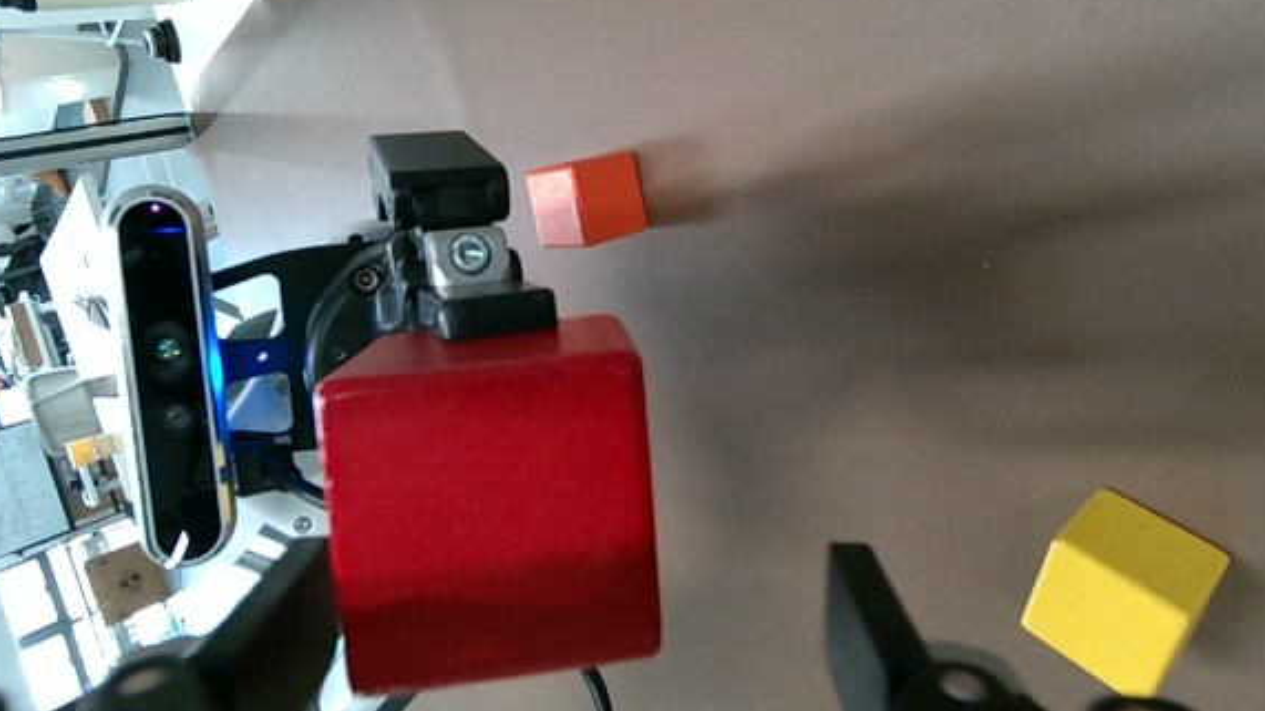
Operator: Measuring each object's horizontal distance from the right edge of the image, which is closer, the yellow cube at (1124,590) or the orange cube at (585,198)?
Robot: the yellow cube
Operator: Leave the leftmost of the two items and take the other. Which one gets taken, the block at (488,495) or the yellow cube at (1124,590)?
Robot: the yellow cube
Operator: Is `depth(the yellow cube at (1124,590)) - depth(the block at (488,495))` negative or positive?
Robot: positive
